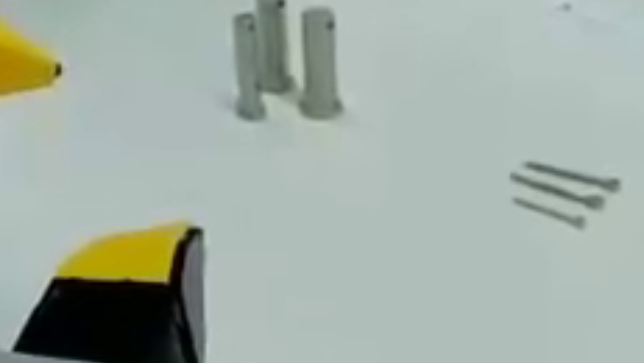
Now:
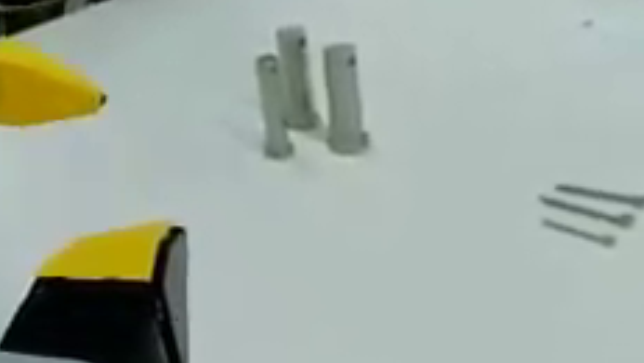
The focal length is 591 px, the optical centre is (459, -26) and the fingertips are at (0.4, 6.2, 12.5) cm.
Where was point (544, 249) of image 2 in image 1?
[518, 226]
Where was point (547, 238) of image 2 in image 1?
[520, 216]
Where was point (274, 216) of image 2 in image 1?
[249, 178]
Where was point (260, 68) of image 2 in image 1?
[237, 27]
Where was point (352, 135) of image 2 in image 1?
[326, 101]
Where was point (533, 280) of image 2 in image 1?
[503, 256]
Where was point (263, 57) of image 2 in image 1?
[241, 16]
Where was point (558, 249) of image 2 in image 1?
[533, 228]
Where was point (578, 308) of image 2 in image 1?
[548, 287]
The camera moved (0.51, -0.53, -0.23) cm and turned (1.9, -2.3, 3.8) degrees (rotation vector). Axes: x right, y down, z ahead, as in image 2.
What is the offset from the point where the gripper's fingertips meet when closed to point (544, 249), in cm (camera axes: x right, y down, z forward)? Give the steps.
Match in image 1: (518, 226)
Lens distortion: too large to triangulate
Depth by eye ~ 26.1 cm
Right of the camera ~ 4.1 cm
Down from the camera ~ 13.2 cm
From the fingertips = (right, down, depth) - fingertips = (4.1, 13.2, 26.1) - (0.4, 6.2, 12.5) = (3.7, 7.0, 13.6) cm
Is that point where the fingertips would close? no
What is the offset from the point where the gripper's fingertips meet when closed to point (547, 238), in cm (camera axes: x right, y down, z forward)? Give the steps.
Match in image 1: (520, 216)
Lens distortion: too large to triangulate
Depth by eye ~ 26.8 cm
Right of the camera ~ 4.3 cm
Down from the camera ~ 13.0 cm
From the fingertips = (right, down, depth) - fingertips = (4.3, 13.0, 26.8) - (0.4, 6.2, 12.5) = (3.9, 6.8, 14.3) cm
Is that point where the fingertips would close? no
